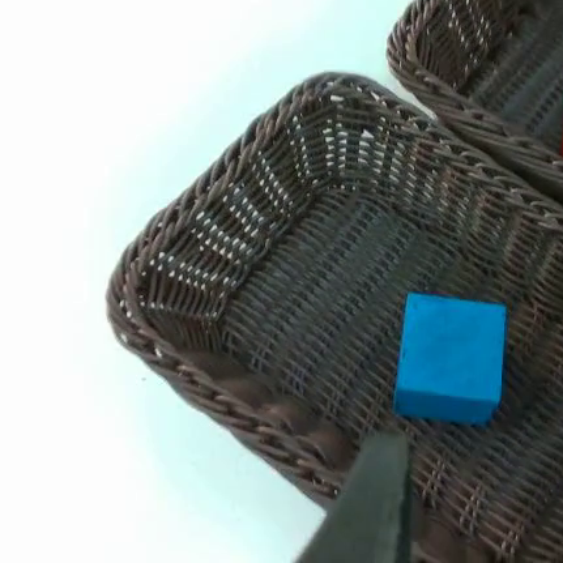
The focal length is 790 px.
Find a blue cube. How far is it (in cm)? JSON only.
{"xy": [451, 366], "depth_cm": 37.5}
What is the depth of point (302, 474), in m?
0.358
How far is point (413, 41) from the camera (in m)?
0.440
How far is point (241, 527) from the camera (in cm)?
40.5
